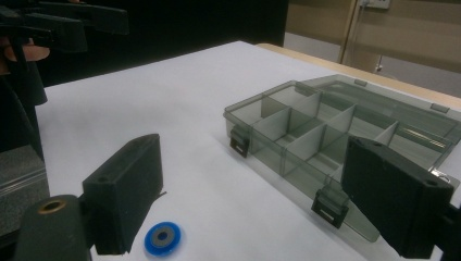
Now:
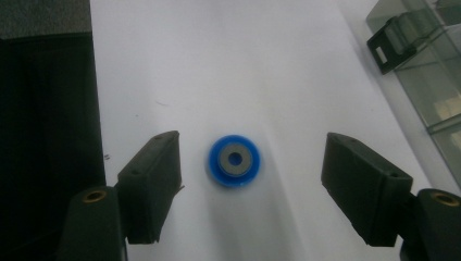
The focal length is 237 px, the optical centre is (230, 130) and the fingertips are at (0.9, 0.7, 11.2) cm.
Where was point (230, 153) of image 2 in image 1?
[161, 232]
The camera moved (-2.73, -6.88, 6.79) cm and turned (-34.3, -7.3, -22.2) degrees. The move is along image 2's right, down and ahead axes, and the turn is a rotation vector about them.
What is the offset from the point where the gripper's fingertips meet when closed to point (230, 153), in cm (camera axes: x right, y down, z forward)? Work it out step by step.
Same point in image 1: (161, 232)
Lens distortion: small
With the camera's turn undone = (161, 232) rotated by (34.3, 7.3, 22.2) degrees = (191, 61)
Disparity in y = 61 - 153 = -92 px
Pixels from centre = 61 - 130 = -69 px
Depth = (focal length * move down - pixels from centre * move ahead) / disparity = (237 * (-6.88) - (-69) * 6.79) / (-92) = (-1630.56 - (-468.51)) / (-92) = -1162.05 / (-92) = 12.6 cm
Right of the camera = (x - centre x) * depth / focal length = (230 - 230) * 12.6 / 237 = 0.0 cm
Down from the camera = (y - centre y) * depth / focal length = (153 - 130) * 12.6 / 237 = 1.2 cm
Offset = (right, down, depth) - fingertips = (0.0, 1.2, 12.6) - (0.9, 0.7, 11.2) = (-0.9, 0.5, 1.4) cm
Between the fingers? maybe
